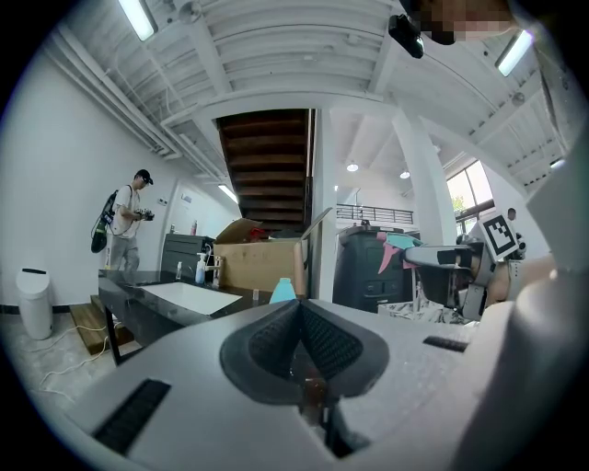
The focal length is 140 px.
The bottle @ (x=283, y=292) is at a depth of 1.0 feet.
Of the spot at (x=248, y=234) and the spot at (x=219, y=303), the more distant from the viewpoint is the spot at (x=248, y=234).
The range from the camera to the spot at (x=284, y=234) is 5.5 feet.
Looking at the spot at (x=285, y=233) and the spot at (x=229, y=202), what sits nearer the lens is the spot at (x=285, y=233).
